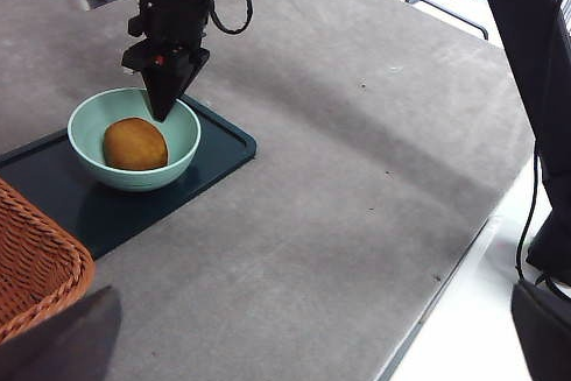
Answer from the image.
In this picture, the dark tray at column 104, row 216 is left of the gripper or right? left
For the next grasp on the brown wicker basket at column 11, row 269, shift left or shift right? left
Along the viewing direction, how far away is the brown wicker basket at column 11, row 269, in mm? No need to be exact. 423
Robot self-check: advance 600 mm in gripper direction; still short of the dark tray at column 104, row 216? Write 1 for yes and 0 for no. 0
